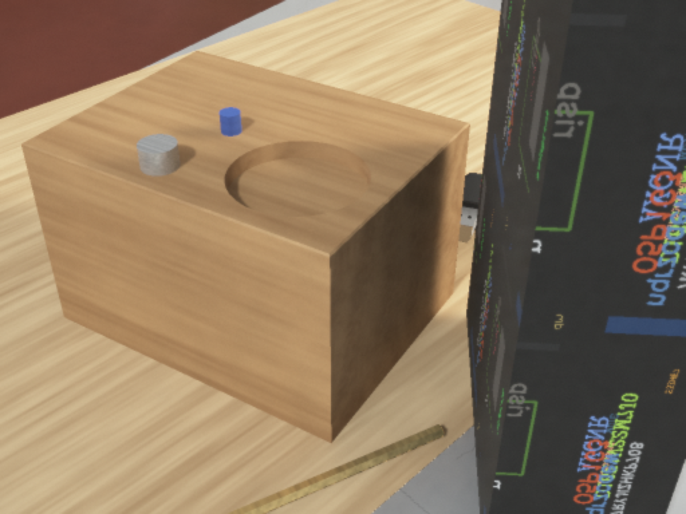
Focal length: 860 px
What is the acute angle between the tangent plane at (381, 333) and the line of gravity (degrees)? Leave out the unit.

0

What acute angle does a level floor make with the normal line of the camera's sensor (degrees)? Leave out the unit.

36

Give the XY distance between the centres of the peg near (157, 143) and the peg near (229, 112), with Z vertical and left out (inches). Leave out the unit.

1

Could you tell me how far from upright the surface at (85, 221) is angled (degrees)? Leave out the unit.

0

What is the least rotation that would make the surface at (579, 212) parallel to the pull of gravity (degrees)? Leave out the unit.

0

